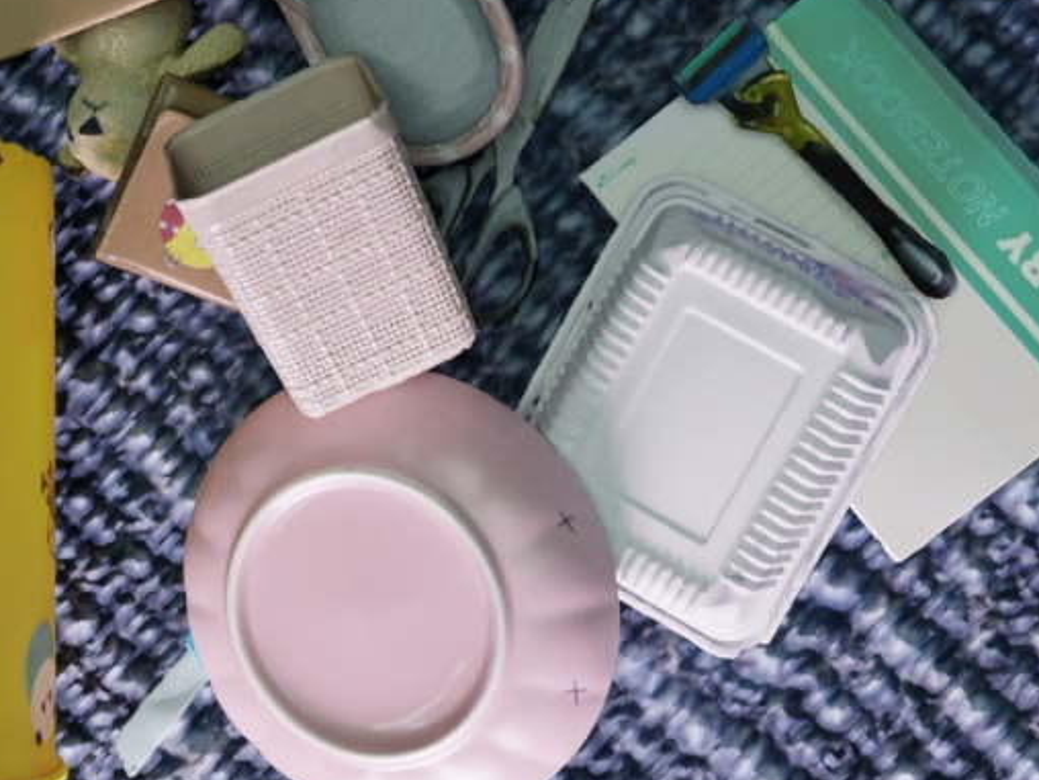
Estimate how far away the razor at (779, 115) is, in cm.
78.0
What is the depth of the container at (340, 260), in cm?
75.5
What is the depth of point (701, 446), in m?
0.737
